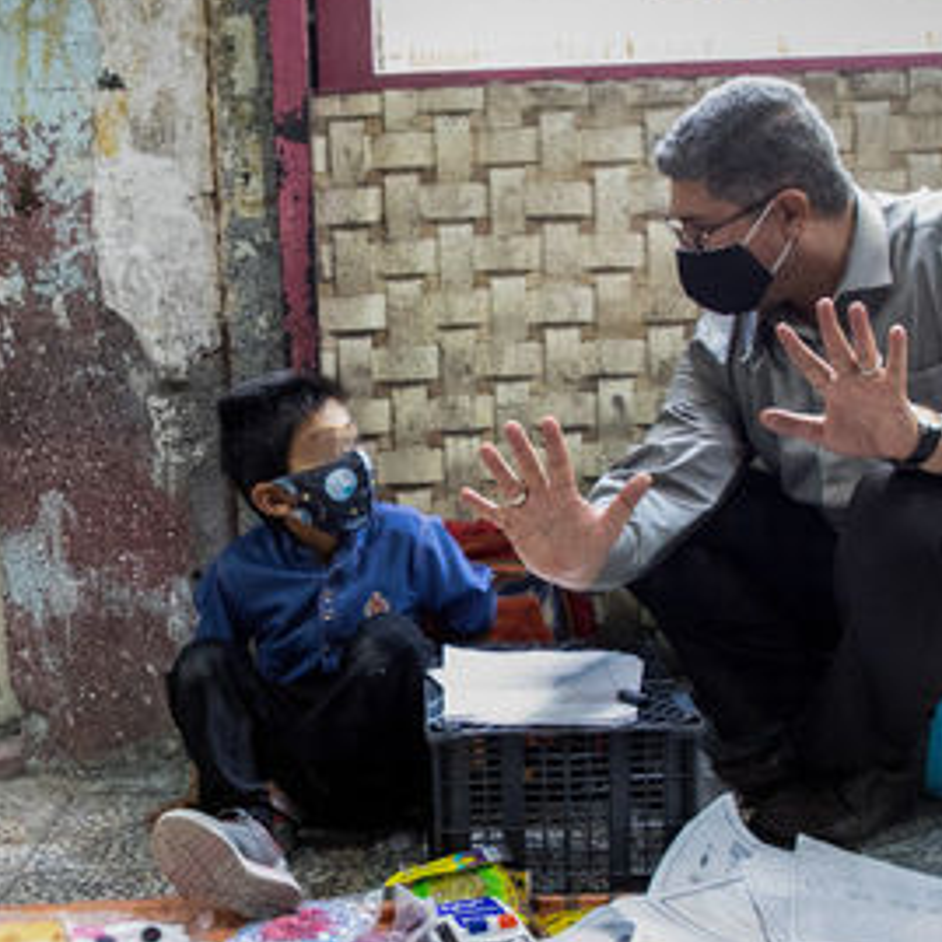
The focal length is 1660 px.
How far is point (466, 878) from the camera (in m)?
2.332
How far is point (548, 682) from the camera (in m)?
2.492
